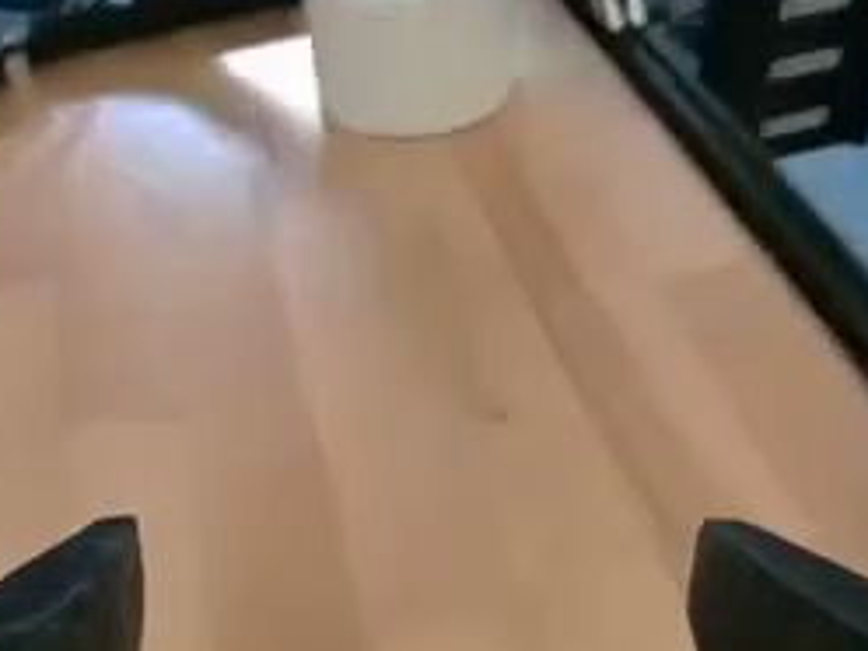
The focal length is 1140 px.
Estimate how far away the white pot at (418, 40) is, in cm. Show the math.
Actual size: about 9.1 cm
Edges: (314, 37), (512, 14)
Apparent size = sqrt((512 - 314)^2 + (37 - 14)^2) = 199 px
Distance = focal length * actual size / apparent size = 1140 * 9.1 / 199 = 52.1 cm
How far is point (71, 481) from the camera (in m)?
0.410
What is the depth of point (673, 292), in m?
0.436
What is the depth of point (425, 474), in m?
0.388
